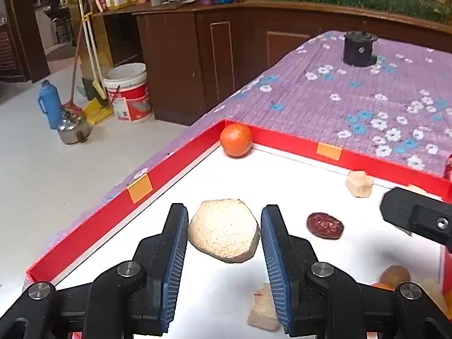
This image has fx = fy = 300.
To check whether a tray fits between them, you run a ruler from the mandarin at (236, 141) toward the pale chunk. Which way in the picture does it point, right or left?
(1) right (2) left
(1)
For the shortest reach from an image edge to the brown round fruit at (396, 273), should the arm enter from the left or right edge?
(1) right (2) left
(1)
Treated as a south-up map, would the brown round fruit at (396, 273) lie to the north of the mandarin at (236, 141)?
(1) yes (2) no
(1)
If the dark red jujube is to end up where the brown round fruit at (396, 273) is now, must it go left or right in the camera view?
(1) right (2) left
(1)
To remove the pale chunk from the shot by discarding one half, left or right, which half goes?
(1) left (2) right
(2)
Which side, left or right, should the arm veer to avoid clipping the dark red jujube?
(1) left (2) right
(1)
